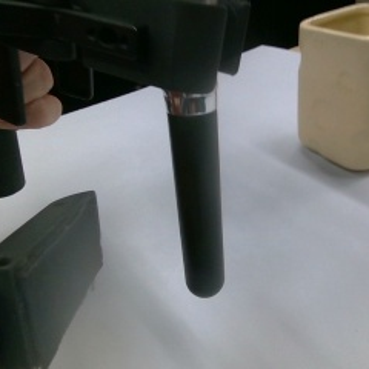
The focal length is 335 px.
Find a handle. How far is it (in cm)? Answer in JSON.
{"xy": [197, 200], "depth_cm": 11.4}
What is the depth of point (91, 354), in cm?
18.2
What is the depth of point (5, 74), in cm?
11.1
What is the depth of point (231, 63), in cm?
11.0
